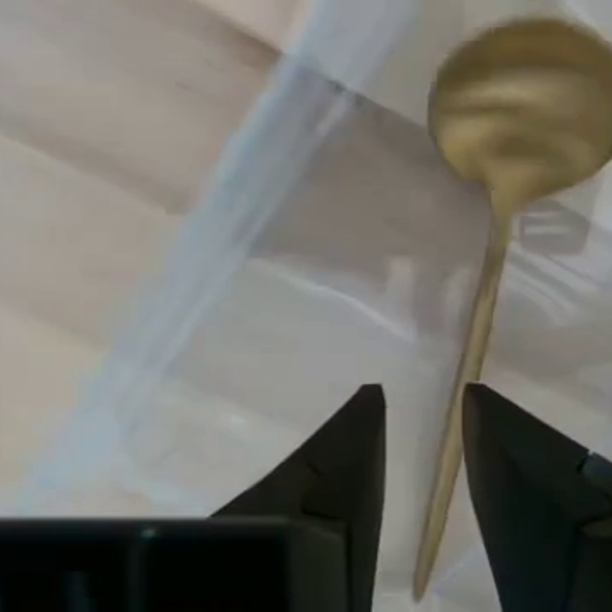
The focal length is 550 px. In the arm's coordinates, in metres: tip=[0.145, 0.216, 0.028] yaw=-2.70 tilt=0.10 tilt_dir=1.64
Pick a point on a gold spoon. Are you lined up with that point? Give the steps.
Gold spoon: pixel (531, 104)
Spot straight below the gripper: (425, 316)
Error right in the picture ≈ 0.019 m
Error up in the picture ≈ 0.053 m
Picture right, in the arm's axes = (cos(yaw), sin(yaw)) = (cos(-2.70), sin(-2.70)) = (-0.904, -0.427)
Picture up, in the arm's axes = (-sin(yaw), cos(yaw)) = (0.427, -0.904)
Move = error right · picture right + error up · picture up = 0.019 · (-0.904, -0.427) + 0.053 · (0.427, -0.904) = (0.005, -0.056) m
New position = tip + move = (0.145, 0.216) + (0.005, -0.056) = (0.150, 0.160) m
Length of the move = √(0.005² + (-0.056)²) = 0.056 m
Lined up (within 0.02 m)? 0.056 ≥ 0.02, so no
